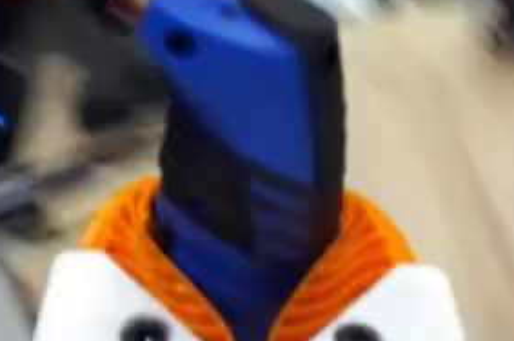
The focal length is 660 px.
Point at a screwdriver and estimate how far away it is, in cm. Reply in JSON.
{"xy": [249, 169], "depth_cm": 16.1}
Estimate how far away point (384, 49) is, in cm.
85.1
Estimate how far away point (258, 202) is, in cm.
16.3
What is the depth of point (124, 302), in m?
0.137
